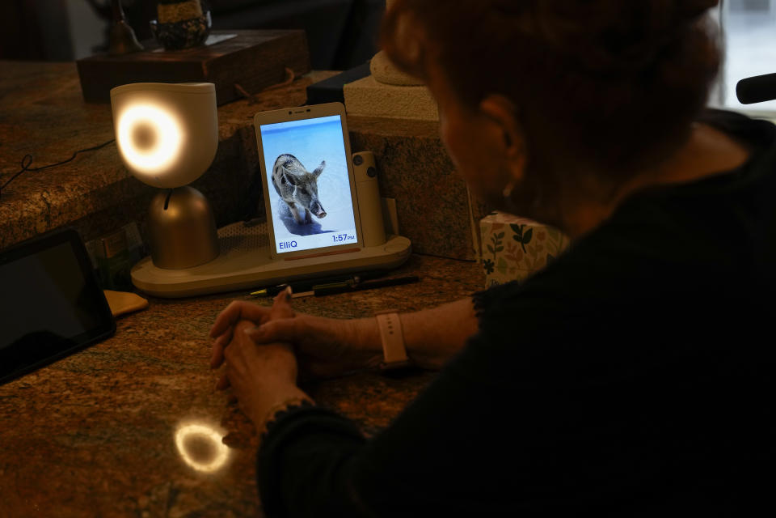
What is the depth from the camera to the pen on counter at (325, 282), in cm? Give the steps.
Edge pixels: (248, 293), (386, 273)
Physical span across the view ≈ 23.1 cm
Span in the image = √((386 - 248)² + (293 - 273)²) = 139 px
Focal length ≈ 850 px
Distance = focal length · physical span / span in the image = 850 · 23.1 / 139 = 141.3 cm
